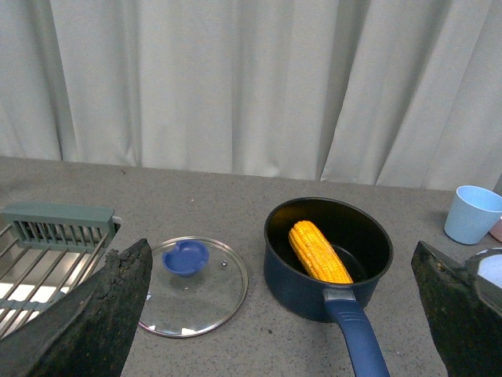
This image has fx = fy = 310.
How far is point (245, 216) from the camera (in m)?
0.581
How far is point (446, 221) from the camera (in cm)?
57.5
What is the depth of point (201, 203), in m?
0.606
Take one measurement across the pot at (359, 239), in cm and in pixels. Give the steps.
True size: about 13.7 cm
Edges: (268, 286), (374, 288)
Apparent size = sqrt((374 - 268)^2 + (288 - 286)^2) = 106 px
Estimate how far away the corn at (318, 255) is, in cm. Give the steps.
True size: about 4.7 cm
Edges: (303, 266), (331, 247)
Apparent size = sqrt((331 - 303)^2 + (266 - 247)^2) = 34 px
Depth = focal length * true size / apparent size = 310 * 4.7 / 34 = 42.9 cm
